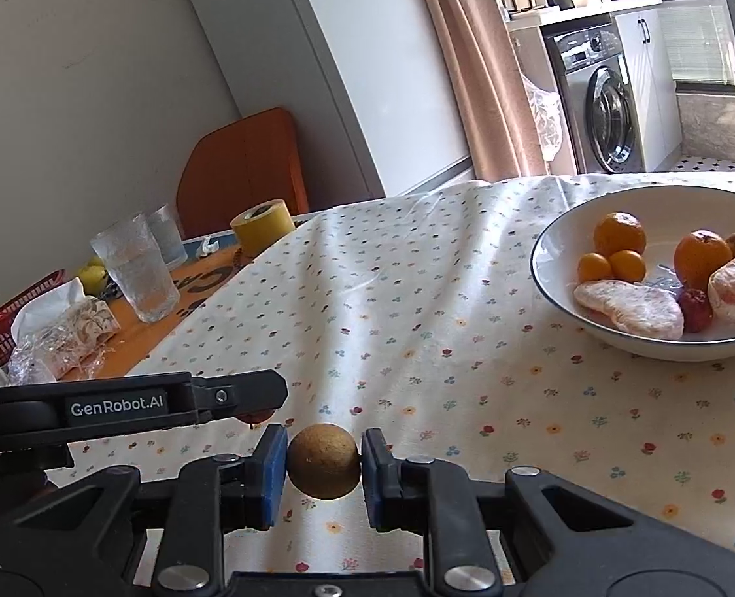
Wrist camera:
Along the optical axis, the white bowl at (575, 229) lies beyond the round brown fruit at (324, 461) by 230 mm.
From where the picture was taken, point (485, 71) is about 1174 mm away.
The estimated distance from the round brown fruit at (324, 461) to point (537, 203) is 440 mm.
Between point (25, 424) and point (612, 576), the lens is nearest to point (612, 576).
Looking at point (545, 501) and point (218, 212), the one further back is point (218, 212).
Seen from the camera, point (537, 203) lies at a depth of 488 mm.
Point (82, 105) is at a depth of 1136 mm.
